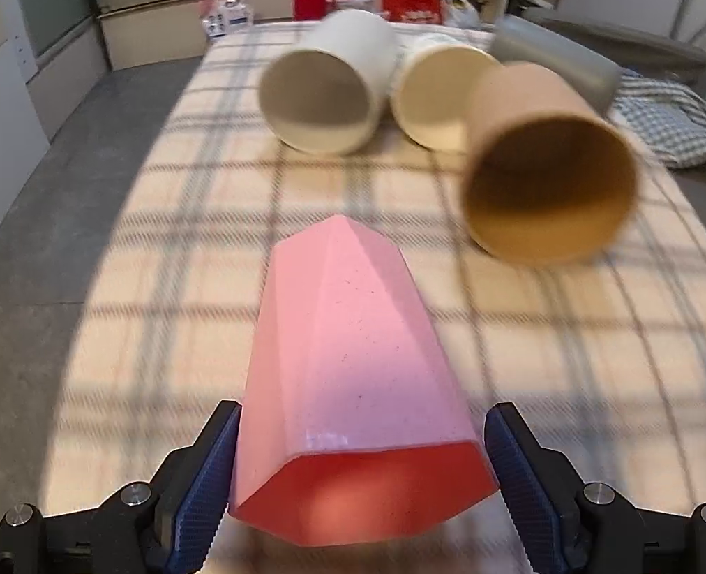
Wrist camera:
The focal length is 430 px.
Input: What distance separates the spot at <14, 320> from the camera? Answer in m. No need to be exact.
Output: 0.74 m.
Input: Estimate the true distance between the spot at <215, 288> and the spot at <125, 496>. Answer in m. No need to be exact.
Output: 0.13 m.
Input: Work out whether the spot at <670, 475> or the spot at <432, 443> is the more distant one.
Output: The spot at <670, 475>.
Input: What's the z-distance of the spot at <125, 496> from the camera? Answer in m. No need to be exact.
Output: 0.07 m.
